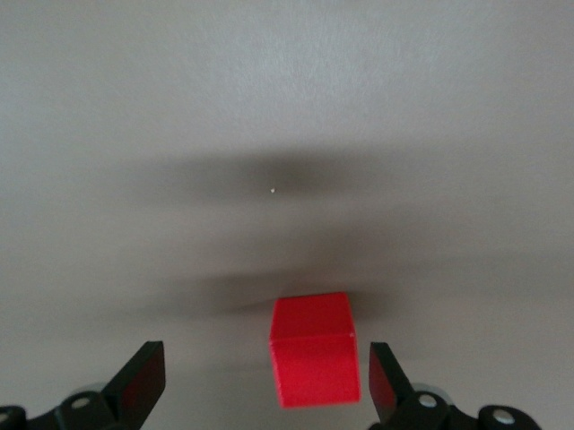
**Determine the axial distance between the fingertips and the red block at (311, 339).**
0.031 metres

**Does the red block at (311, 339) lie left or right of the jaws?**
right

